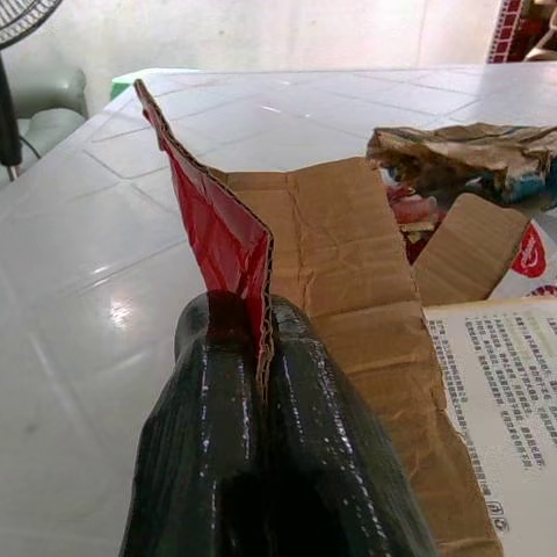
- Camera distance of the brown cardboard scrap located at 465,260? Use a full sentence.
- In camera coordinates, the brown cardboard scrap located at 465,260 has a depth of 20.4 centimetres.
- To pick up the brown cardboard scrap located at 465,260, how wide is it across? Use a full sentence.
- The span of the brown cardboard scrap located at 465,260 from edge to edge is 3.3 centimetres.
